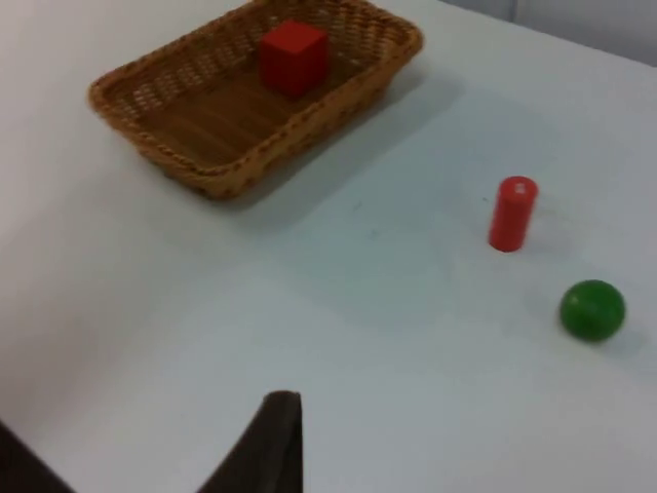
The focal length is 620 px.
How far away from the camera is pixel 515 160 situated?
57.7cm

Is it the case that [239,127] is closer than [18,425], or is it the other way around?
[18,425]

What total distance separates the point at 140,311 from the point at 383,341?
0.185 m

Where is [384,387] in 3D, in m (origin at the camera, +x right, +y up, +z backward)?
(0.039, -0.084, -0.425)

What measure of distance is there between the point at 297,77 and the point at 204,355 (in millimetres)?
298

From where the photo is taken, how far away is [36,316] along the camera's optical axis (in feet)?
1.569

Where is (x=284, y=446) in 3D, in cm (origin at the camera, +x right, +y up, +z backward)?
(-0.6, -2.6, -9.1)

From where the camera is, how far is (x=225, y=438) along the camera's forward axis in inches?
15.99

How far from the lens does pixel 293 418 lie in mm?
101

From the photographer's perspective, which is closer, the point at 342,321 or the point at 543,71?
the point at 342,321

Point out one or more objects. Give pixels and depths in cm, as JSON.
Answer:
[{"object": "cylinder", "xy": [511, 214], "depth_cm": 47.4}, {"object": "green ball", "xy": [591, 309], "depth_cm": 42.7}]

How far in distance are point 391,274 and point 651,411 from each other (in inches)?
7.84

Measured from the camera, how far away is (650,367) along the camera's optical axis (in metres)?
0.430

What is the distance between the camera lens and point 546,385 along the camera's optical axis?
1.387 ft

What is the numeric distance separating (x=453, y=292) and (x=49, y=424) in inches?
11.74

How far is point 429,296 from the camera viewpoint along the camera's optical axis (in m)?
0.476

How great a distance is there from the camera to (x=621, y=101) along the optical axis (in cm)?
63.0

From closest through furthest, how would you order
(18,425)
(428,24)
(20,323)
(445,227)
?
1. (18,425)
2. (20,323)
3. (445,227)
4. (428,24)
